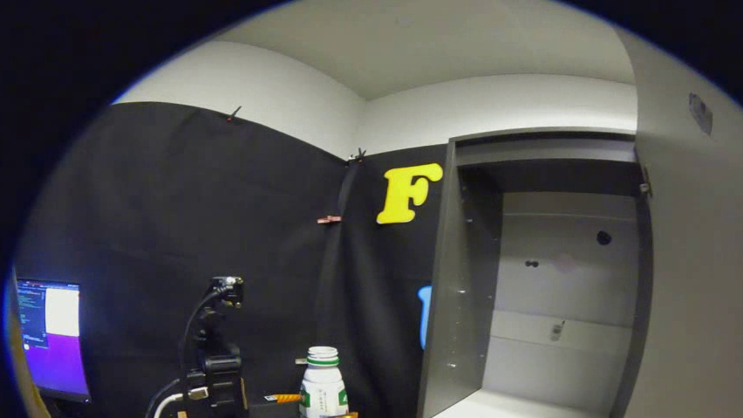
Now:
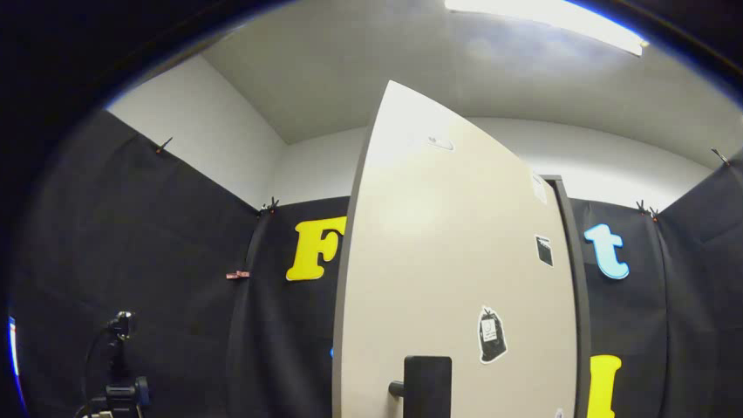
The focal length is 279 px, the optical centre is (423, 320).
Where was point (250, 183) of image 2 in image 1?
[335, 137]
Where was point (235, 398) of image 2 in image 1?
[323, 334]
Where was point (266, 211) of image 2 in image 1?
[354, 161]
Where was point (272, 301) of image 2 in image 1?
[363, 243]
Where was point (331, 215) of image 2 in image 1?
[421, 162]
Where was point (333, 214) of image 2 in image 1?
[423, 161]
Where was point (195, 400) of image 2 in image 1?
[282, 338]
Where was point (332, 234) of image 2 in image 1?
[422, 180]
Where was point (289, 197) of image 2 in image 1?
[377, 147]
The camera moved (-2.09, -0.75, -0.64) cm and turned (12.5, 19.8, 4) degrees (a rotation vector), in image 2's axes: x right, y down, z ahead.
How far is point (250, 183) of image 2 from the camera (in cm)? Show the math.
Match in image 1: (335, 137)
Lens distortion: too large to triangulate
Estimated depth: about 120.9 cm
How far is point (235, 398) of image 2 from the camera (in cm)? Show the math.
Match in image 1: (323, 334)
Lens distortion: too large to triangulate
Estimated depth: about 86.7 cm
